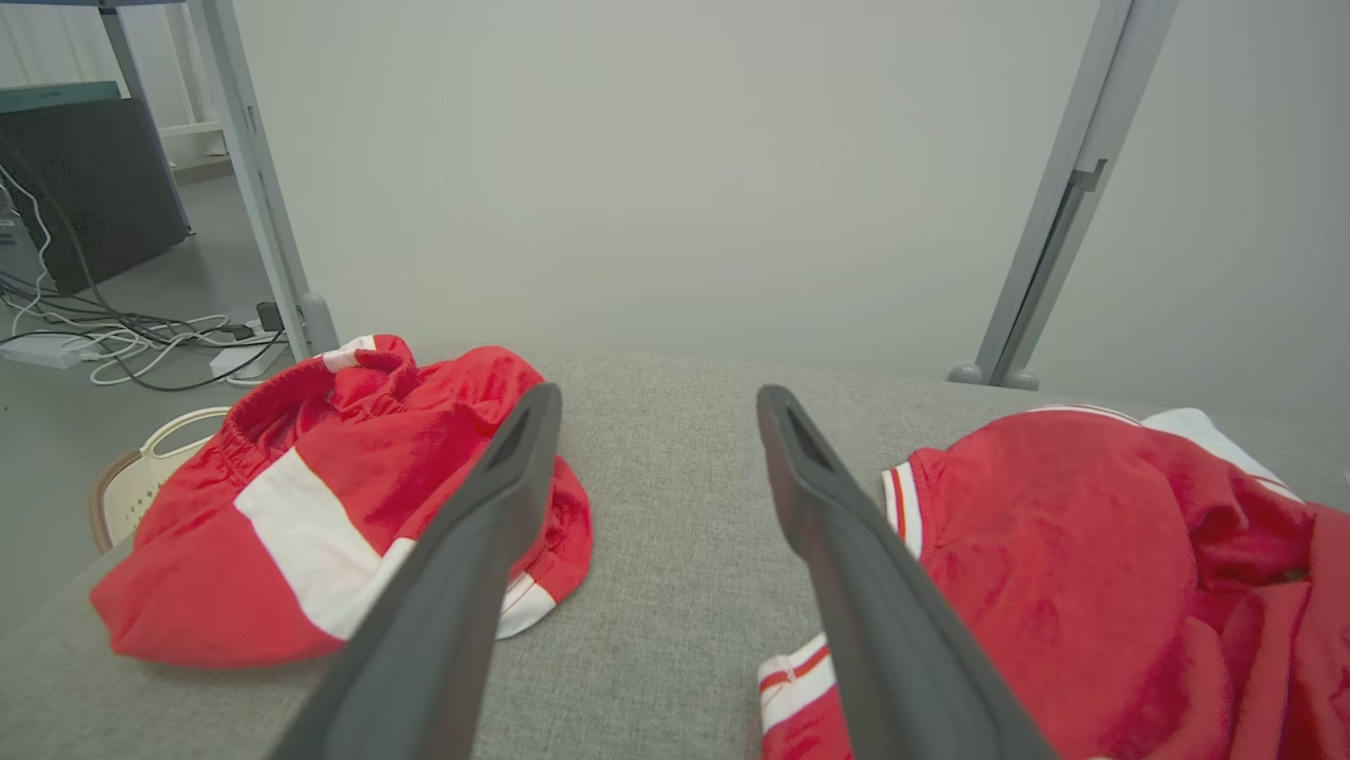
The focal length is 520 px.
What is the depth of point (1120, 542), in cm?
18.8
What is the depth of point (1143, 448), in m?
0.217
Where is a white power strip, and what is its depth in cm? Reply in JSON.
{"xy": [232, 357], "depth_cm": 102.4}
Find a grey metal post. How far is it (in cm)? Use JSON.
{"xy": [123, 61], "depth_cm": 132.6}
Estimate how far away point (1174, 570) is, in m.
0.176
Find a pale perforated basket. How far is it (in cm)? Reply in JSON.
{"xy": [129, 483], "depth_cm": 57.1}
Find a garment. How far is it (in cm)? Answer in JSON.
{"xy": [283, 524], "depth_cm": 19.8}
